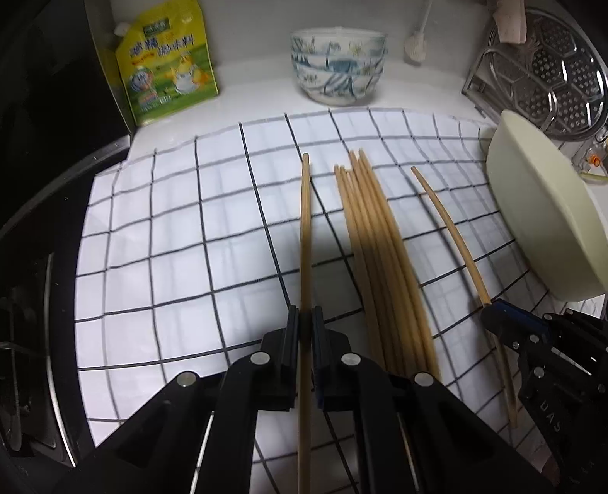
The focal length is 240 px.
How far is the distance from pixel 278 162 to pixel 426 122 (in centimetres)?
20.0

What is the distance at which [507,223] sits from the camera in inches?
7.59

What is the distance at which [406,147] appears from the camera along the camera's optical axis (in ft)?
0.759

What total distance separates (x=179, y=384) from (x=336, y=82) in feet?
0.946

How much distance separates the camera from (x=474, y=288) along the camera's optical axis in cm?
16.1

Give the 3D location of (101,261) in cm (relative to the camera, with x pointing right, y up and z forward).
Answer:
(-17.2, -1.0, 14.6)

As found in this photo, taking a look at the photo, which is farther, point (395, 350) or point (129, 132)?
point (129, 132)

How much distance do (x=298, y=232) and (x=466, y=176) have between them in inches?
8.61

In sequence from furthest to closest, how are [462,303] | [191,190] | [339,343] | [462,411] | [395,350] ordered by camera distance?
[191,190], [462,303], [395,350], [339,343], [462,411]

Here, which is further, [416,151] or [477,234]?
[416,151]

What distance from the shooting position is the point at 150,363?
12.0 cm

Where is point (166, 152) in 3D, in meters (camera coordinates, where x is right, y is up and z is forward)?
(-0.140, 0.098, 0.198)

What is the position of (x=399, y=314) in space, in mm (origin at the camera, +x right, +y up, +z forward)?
(64, -44, 144)

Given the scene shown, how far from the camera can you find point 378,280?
15.9 cm

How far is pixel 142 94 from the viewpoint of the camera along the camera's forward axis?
0.214 meters

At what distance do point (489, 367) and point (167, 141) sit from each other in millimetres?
396

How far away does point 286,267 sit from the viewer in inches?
6.35

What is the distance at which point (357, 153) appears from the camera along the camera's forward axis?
0.218 metres

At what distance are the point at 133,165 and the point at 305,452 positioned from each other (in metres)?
0.281

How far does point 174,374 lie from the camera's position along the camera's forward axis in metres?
0.120

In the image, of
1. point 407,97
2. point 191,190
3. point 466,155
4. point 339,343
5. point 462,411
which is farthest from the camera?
point 407,97

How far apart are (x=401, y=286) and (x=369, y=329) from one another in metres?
0.038

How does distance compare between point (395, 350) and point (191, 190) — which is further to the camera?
point (191, 190)
